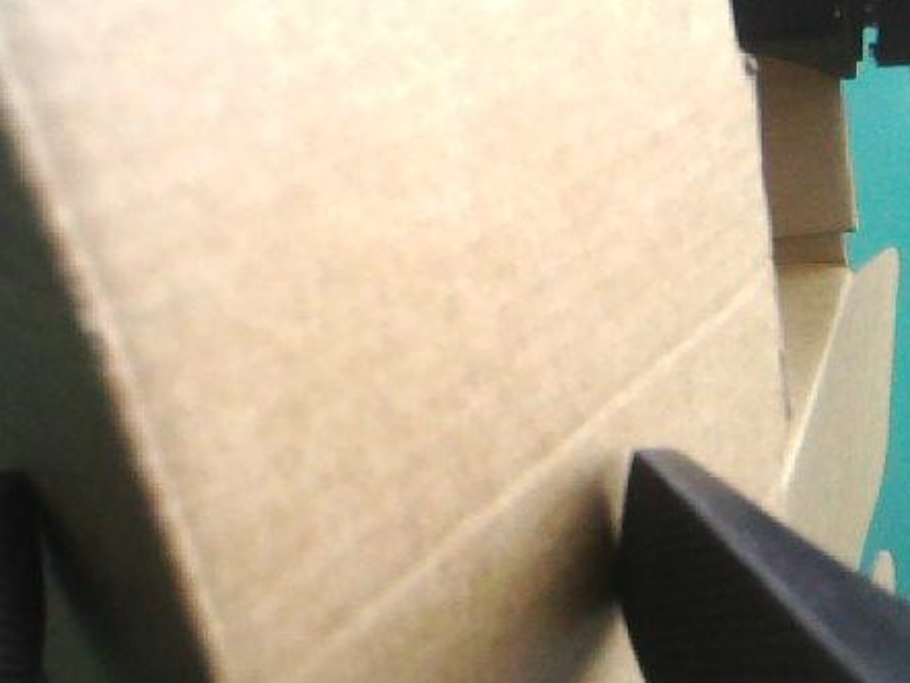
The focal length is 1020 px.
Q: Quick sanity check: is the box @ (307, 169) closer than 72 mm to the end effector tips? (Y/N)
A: Y.
